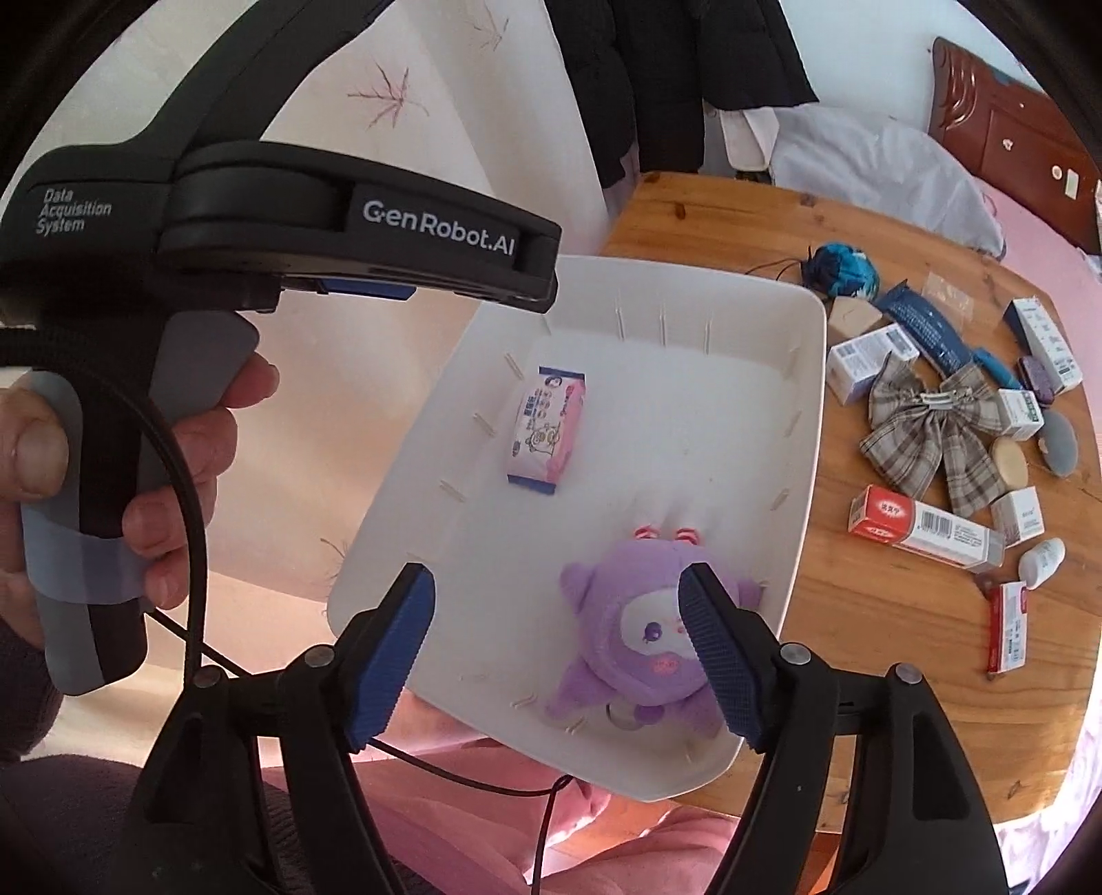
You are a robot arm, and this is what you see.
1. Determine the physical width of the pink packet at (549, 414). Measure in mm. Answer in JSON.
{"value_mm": 45}
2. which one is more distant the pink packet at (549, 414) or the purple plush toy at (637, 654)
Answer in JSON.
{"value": "pink packet"}
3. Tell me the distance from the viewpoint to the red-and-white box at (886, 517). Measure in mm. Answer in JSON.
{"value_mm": 196}
